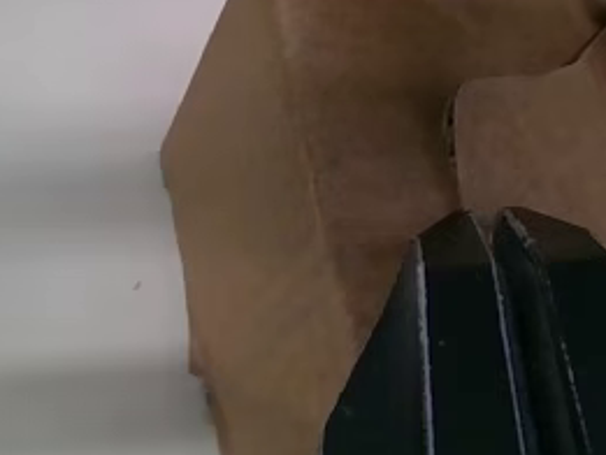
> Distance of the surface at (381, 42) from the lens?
109mm
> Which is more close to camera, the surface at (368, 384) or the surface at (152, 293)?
the surface at (368, 384)
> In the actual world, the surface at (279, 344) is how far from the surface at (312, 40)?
38mm
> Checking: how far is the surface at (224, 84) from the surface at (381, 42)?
28mm
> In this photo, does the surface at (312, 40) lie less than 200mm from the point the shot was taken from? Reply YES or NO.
YES
